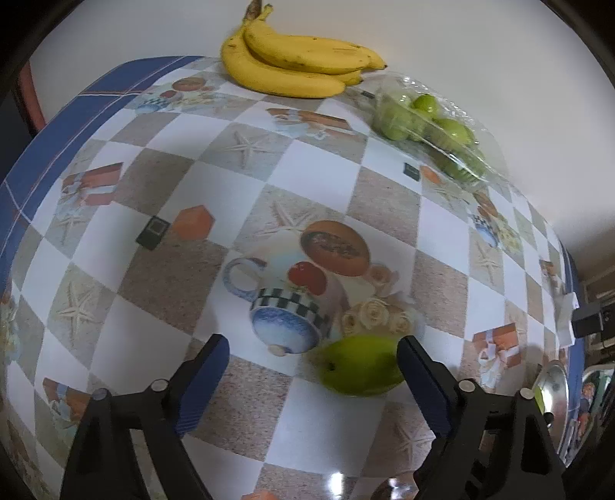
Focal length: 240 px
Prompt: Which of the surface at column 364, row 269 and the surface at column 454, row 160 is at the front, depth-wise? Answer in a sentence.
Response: Looking at the surface at column 364, row 269 and the surface at column 454, row 160, the camera sits closer to the surface at column 364, row 269.

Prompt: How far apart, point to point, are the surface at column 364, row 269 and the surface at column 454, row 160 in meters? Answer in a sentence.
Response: The surface at column 364, row 269 and the surface at column 454, row 160 sit about 0.187 m from each other.

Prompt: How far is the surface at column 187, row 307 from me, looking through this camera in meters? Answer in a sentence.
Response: The surface at column 187, row 307 sits 0.131 m from the camera.

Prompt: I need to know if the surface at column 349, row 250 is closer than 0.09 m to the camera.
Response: no

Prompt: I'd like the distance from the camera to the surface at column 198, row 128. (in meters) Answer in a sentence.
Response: The camera sees the surface at column 198, row 128 at a depth of 0.180 m.

